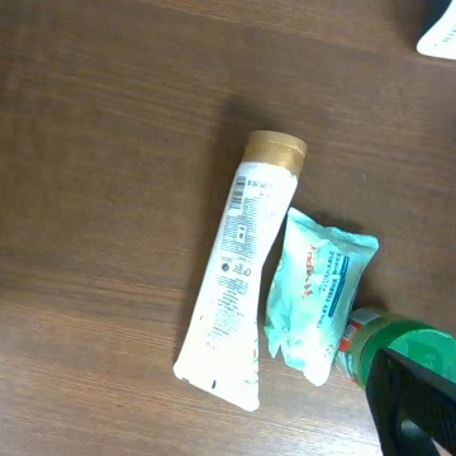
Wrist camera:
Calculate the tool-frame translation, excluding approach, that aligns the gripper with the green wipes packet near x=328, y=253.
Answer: 12.5 centimetres to the right; 8.6 centimetres down.
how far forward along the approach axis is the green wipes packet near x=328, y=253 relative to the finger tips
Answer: 20.9 centimetres.
